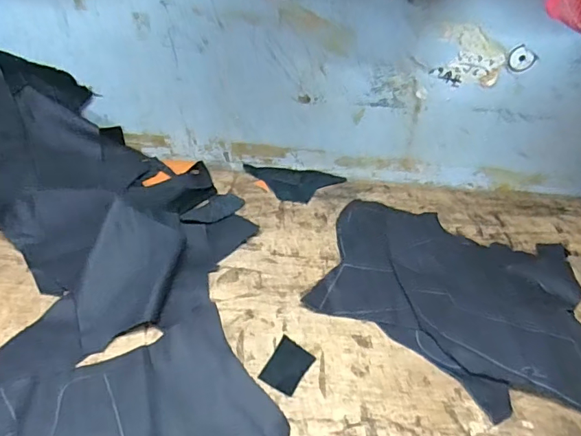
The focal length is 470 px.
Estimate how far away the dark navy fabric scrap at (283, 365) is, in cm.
44.6
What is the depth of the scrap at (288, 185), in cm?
66.6
